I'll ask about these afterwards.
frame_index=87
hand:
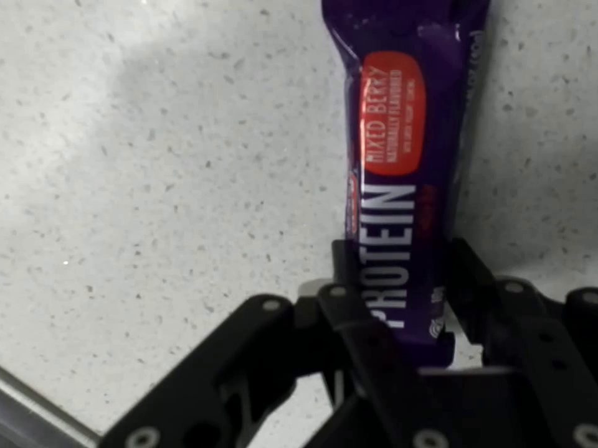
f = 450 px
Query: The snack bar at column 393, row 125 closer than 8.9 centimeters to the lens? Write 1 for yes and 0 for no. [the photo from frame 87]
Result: 0
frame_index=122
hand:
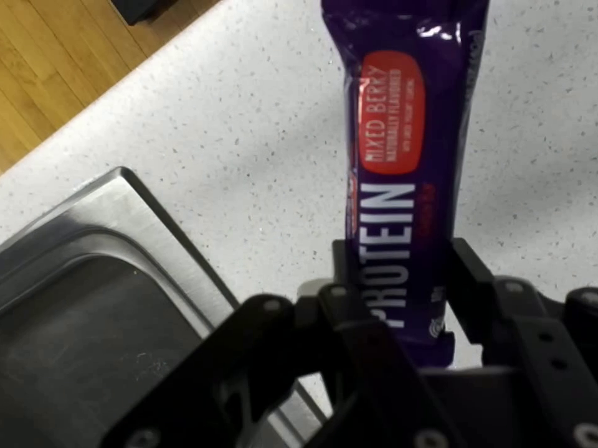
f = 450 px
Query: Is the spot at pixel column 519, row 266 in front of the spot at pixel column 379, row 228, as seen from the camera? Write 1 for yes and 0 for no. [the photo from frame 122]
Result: 0
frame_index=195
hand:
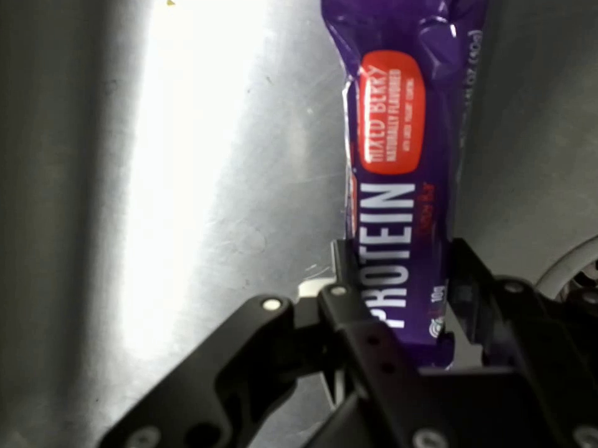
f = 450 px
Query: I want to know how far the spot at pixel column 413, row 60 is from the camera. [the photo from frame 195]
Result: 12.6 centimeters.
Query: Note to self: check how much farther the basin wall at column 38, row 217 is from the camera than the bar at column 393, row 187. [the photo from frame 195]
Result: By about 4.9 centimeters.
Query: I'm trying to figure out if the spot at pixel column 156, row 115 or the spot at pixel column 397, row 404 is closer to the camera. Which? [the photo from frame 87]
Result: The spot at pixel column 397, row 404 is the nearer one.
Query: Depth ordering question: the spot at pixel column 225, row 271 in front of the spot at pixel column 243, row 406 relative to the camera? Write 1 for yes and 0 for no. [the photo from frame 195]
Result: 0
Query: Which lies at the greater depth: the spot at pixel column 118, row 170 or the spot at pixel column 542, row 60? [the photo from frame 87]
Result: The spot at pixel column 118, row 170 is deeper.
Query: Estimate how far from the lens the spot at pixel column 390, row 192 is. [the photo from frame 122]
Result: I'd estimate 14.1 centimeters.
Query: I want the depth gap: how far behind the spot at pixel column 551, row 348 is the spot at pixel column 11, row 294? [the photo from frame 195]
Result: It's 11.3 centimeters deeper.
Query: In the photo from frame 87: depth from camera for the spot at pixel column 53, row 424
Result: I'd estimate 23.8 centimeters.
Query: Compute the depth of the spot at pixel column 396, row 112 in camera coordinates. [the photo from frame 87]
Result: About 13.2 centimeters from the camera.
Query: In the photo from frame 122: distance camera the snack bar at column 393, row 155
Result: Roughly 13.7 centimeters.
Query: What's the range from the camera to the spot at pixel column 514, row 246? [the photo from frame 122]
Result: Close to 29.5 centimeters.
